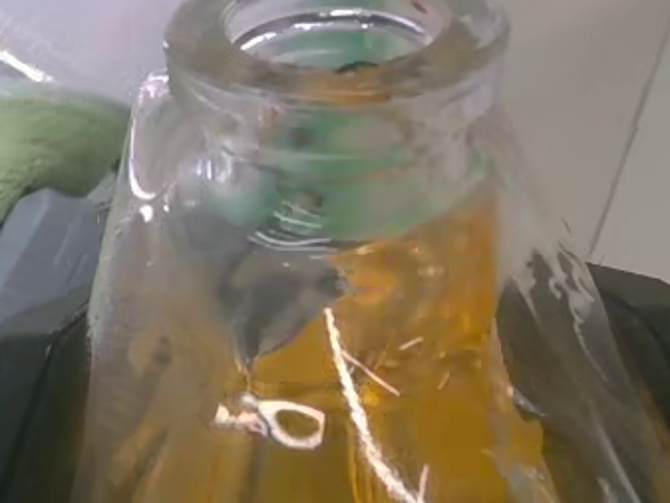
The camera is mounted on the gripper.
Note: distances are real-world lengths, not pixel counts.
distance the point at [20, 209] to the point at [106, 100] - 0.05 m
lens-to-point at [20, 209] distance - 0.24 m
more distant of the point at [669, 335] / the point at [24, 193] - the point at [24, 193]
nearer item, the point at [102, 342] vs the point at [663, 140] - the point at [102, 342]
lens-to-point at [58, 154] distance - 0.25 m
depth to the point at [106, 100] - 0.27 m
real distance the point at [663, 140] to the point at [24, 193] - 0.21 m
